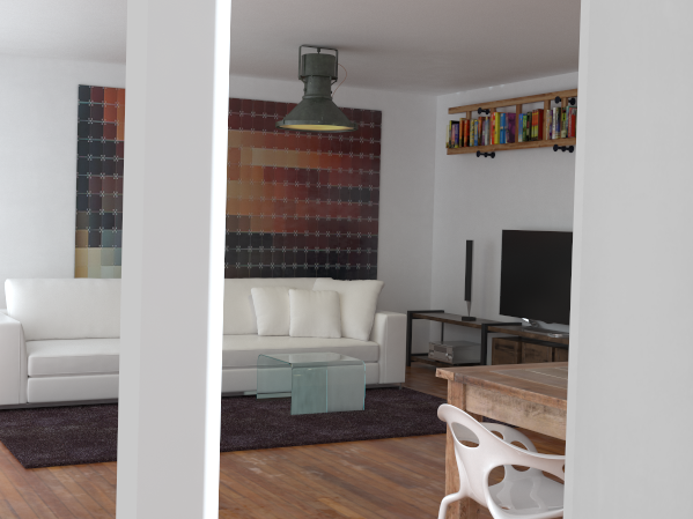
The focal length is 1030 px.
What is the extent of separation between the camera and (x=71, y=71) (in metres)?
8.00

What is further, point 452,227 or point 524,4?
point 452,227

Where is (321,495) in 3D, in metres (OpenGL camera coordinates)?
(-0.12, -1.11, -4.85)

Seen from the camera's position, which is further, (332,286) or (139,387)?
(332,286)

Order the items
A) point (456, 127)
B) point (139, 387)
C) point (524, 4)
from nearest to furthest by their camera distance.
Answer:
point (139, 387) < point (524, 4) < point (456, 127)

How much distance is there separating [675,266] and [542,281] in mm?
7526

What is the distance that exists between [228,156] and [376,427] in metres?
3.18

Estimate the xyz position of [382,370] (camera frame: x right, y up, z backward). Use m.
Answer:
(0.27, -0.84, -7.81)

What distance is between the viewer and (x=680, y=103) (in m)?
0.59

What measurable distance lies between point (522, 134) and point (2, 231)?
13.6 feet

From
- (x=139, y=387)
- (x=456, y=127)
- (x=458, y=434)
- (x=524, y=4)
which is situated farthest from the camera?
(x=456, y=127)

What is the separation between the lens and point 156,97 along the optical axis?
1235 mm

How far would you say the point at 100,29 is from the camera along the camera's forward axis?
21.8ft

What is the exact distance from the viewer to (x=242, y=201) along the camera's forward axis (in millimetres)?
8738

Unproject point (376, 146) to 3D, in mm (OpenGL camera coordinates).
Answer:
(273, 1033, -9337)

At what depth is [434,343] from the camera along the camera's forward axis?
29.4 ft

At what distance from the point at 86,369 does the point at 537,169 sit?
12.9 ft

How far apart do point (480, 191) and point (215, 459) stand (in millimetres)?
7898

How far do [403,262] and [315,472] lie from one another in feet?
14.5

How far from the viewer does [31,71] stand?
7858 mm

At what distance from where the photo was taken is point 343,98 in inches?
361

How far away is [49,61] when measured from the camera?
7.92 metres
